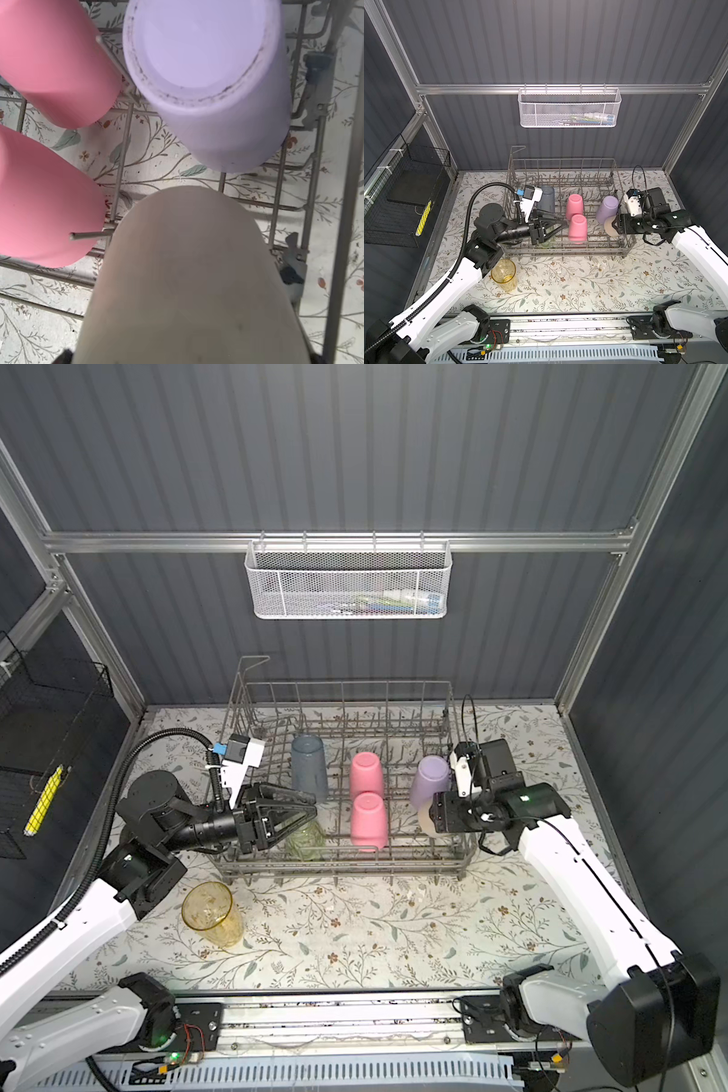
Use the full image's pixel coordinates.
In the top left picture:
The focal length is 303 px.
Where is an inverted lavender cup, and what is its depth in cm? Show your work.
Location: (205, 51)
Endpoints: (126, 68), (285, 49)
Span in pixels = √((285 − 126)² + (68 − 49)²) = 160 px
True span ≈ 5.9 cm
Depth = focal length × true span ÷ span in pixels = 303 × 5.9 ÷ 160 = 11.2 cm
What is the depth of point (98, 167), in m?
0.304
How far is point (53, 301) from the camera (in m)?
0.300
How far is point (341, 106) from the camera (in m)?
0.261
